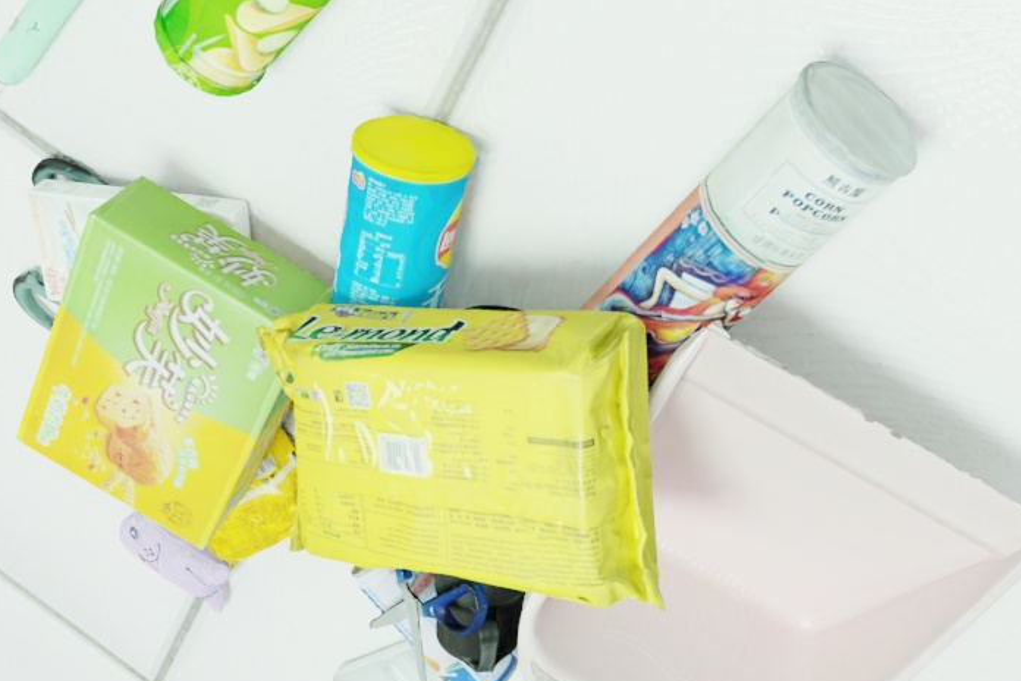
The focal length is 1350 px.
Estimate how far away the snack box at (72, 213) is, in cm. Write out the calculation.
Edges: (40, 270), (246, 201)
True span across the view ≈ 14.9 cm
Span in pixels = √((246 − 40)² + (270 − 201)²) = 217 px
Depth = focal length × true span ÷ span in pixels = 1350 × 14.9 ÷ 217 = 92.7 cm
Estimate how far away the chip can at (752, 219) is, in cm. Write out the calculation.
Edges: (588, 309), (856, 70)
True span across the view ≈ 19.0 cm
Span in pixels = √((856 − 588)² + (309 − 70)²) = 359 px
Depth = focal length × true span ÷ span in pixels = 1350 × 19.0 ÷ 359 = 71.4 cm
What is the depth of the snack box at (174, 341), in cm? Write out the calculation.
Edges: (235, 228), (91, 485)
True span across the view ≈ 19.8 cm
Span in pixels = √((235 − 91)² + (485 − 228)²) = 295 px
Depth = focal length × true span ÷ span in pixels = 1350 × 19.8 ÷ 295 = 90.6 cm
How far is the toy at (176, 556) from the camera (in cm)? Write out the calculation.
Edges: (121, 523), (230, 595)
True span across the view ≈ 10.8 cm
Span in pixels = √((230 − 121)² + (595 − 523)²) = 131 px
Depth = focal length × true span ÷ span in pixels = 1350 × 10.8 ÷ 131 = 111.3 cm
